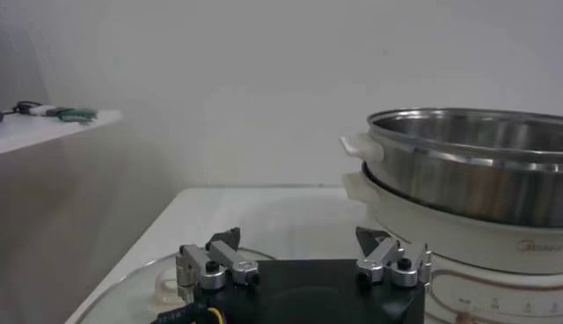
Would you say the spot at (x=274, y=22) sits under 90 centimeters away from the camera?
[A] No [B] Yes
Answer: [B] Yes
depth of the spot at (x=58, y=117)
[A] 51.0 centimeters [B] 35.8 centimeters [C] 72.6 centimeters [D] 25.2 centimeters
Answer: [A] 51.0 centimeters
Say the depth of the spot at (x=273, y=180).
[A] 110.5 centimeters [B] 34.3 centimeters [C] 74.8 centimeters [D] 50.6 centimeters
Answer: [C] 74.8 centimeters
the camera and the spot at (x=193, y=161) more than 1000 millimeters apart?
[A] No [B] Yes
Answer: [A] No
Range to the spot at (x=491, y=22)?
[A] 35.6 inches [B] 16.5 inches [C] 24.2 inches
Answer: [C] 24.2 inches
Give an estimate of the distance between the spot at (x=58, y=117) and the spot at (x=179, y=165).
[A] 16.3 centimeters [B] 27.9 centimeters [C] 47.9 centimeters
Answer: [B] 27.9 centimeters
